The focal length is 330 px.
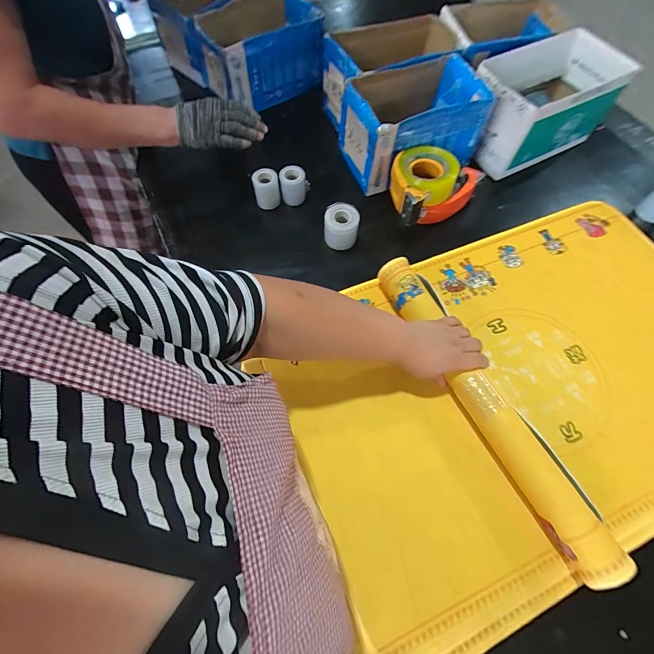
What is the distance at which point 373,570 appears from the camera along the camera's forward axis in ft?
1.431

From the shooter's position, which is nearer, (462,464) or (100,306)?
(100,306)

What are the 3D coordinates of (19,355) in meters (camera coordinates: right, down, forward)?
(-0.154, 0.014, 0.164)

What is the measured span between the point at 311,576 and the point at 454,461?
30.9 centimetres

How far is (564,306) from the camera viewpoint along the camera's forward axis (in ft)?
1.970

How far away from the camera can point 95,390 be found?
0.600ft

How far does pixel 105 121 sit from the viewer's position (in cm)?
55.5

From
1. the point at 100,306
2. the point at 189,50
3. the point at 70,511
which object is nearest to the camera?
the point at 70,511

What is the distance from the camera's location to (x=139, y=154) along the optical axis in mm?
731

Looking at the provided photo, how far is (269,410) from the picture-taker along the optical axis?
302 mm

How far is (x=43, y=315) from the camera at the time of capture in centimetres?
17.6

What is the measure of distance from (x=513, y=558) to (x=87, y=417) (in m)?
0.527

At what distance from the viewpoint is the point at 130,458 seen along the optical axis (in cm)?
18.3

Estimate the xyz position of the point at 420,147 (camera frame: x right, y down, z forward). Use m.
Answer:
(0.189, -0.360, 0.657)

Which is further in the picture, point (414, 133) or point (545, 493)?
point (414, 133)

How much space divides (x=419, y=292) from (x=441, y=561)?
0.385m

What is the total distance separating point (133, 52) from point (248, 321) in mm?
1107

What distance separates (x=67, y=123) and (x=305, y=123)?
1.647 feet

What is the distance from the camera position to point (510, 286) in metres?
0.610

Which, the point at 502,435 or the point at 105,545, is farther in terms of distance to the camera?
the point at 502,435

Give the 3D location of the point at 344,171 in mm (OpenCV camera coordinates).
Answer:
(41, -360, 755)

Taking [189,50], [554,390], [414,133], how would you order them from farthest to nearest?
[189,50] → [414,133] → [554,390]

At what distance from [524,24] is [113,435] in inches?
48.77
